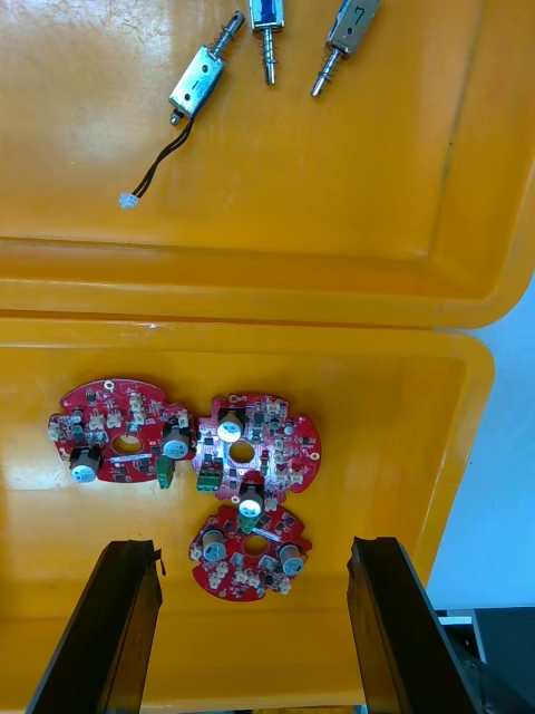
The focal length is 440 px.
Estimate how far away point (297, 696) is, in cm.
31.5
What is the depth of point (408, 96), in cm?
23.0
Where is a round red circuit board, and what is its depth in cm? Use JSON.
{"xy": [283, 452], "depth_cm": 29.6}
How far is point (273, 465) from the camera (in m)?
0.30
